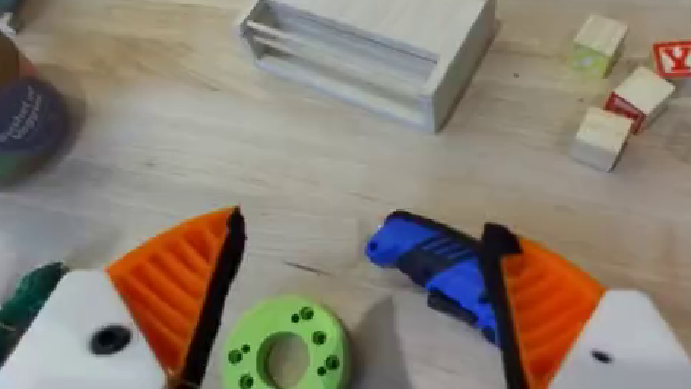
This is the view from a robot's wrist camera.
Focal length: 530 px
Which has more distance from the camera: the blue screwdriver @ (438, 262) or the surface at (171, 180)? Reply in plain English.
Comparing how far the surface at (171, 180) and the blue screwdriver @ (438, 262) are from the camera, the farther is the surface at (171, 180).

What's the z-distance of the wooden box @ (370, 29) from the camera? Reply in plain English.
The depth at the wooden box @ (370, 29) is 41.0 cm.

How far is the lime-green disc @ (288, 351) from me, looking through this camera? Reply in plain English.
In camera coordinates, the lime-green disc @ (288, 351) has a depth of 37.9 cm.

